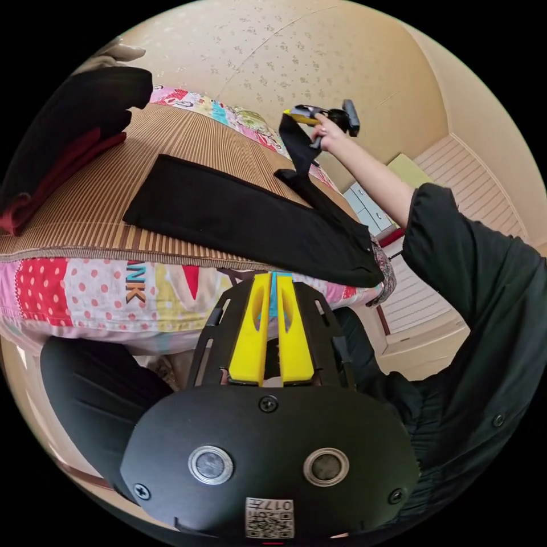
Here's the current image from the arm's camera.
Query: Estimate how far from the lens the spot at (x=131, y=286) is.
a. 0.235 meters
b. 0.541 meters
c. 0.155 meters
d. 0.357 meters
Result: c. 0.155 meters
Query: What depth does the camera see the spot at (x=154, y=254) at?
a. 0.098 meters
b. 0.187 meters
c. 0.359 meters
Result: b. 0.187 meters
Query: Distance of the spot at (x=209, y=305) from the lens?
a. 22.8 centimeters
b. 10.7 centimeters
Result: a. 22.8 centimeters
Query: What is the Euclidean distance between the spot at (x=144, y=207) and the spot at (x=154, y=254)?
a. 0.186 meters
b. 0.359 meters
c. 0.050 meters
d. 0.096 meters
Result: d. 0.096 meters
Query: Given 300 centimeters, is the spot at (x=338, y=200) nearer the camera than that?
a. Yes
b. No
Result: a. Yes
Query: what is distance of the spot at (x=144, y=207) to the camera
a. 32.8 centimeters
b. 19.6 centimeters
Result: b. 19.6 centimeters
